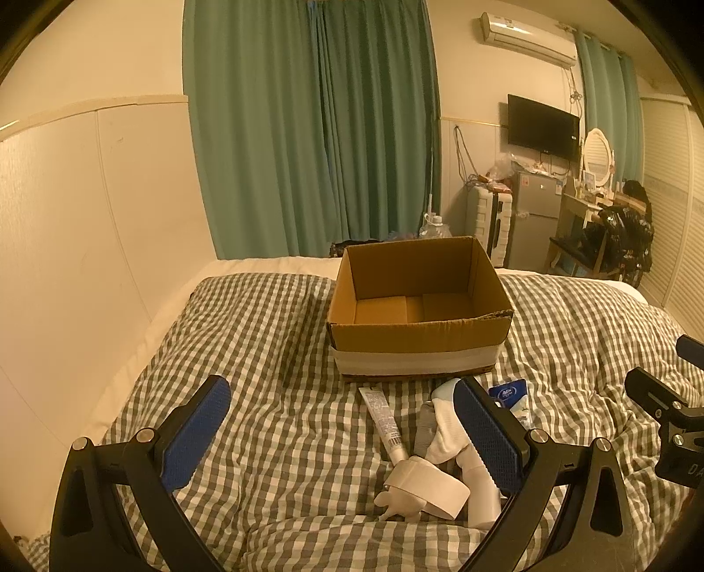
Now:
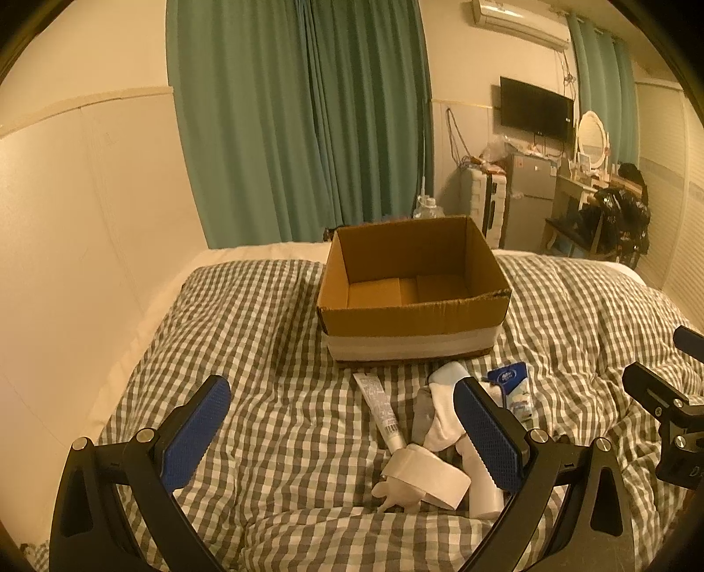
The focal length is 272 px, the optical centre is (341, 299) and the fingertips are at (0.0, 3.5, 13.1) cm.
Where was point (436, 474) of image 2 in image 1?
[437, 484]
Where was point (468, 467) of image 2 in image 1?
[468, 479]
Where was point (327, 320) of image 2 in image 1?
[336, 335]
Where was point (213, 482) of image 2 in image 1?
[217, 488]
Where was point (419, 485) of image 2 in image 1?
[420, 494]
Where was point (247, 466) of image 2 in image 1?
[251, 474]
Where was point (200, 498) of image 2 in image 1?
[204, 502]
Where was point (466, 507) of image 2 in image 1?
[465, 517]
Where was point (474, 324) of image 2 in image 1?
[477, 342]
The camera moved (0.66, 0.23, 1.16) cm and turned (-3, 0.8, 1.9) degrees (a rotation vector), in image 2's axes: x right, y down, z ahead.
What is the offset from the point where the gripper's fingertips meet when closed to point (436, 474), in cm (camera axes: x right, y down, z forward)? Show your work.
Same point in image 1: (437, 484)
Lens distortion: too large to triangulate
Depth ≈ 17.2 cm
Right of the camera ≈ 7.5 cm
Down from the camera ≈ 13.8 cm
From the fingertips = (right, down, depth) − fingertips = (7.5, 13.8, 17.2) − (0.0, 3.5, 13.1) = (7.5, 10.3, 4.1) cm
Would closing now pinch that exact spot? no
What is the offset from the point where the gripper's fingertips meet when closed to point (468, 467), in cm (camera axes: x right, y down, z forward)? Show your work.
Same point in image 1: (468, 479)
Lens distortion: too large to triangulate
Depth ≈ 19.7 cm
Right of the camera ≈ 11.9 cm
Down from the camera ≈ 15.6 cm
From the fingertips = (right, down, depth) − fingertips = (11.9, 15.6, 19.7) − (0.0, 3.5, 13.1) = (11.9, 12.1, 6.6) cm
Would closing now pinch that exact spot? no
